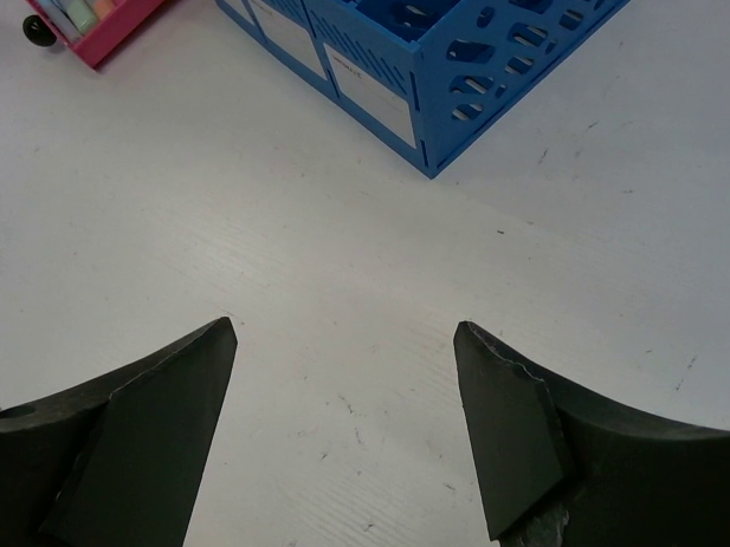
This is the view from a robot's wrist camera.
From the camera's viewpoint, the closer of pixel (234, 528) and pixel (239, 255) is pixel (234, 528).
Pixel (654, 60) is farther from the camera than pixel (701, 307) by 67 mm.
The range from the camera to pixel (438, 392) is 302 mm.
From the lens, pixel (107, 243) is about 405 mm away.
